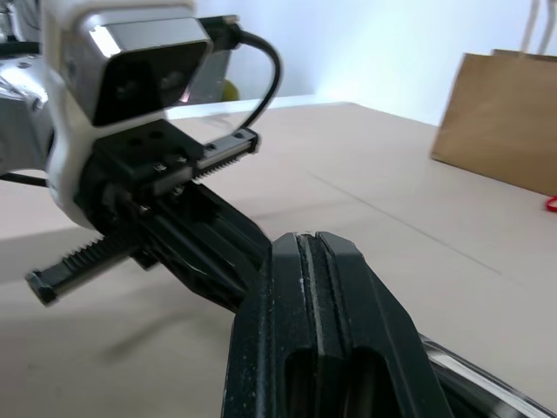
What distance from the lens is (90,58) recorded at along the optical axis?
0.10 meters

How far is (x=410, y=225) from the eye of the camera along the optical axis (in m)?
0.33

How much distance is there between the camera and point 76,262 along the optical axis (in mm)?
130

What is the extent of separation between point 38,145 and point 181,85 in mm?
86

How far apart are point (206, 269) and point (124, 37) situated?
7.8 cm

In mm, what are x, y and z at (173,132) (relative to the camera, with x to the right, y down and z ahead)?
(-44, -33, 152)

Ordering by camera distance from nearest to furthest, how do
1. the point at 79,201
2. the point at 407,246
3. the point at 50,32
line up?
the point at 50,32
the point at 79,201
the point at 407,246

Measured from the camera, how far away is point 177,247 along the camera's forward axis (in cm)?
12.8

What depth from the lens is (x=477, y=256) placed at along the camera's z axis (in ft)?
0.95

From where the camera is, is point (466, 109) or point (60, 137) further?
point (466, 109)

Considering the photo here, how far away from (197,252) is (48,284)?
0.05m

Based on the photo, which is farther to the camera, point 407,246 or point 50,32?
point 407,246

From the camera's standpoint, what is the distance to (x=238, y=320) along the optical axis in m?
0.06

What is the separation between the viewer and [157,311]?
211mm

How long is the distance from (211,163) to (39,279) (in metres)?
0.08

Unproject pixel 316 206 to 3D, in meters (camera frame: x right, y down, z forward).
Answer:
(0.045, 0.000, 0.358)

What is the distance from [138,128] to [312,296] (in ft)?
0.38

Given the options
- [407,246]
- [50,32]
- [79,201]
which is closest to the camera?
[50,32]

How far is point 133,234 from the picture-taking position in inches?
5.69

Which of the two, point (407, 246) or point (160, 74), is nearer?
point (160, 74)

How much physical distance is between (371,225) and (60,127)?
0.883ft

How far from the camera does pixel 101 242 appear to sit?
5.48 inches

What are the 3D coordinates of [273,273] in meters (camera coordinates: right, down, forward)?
(0.000, 0.014, 0.070)
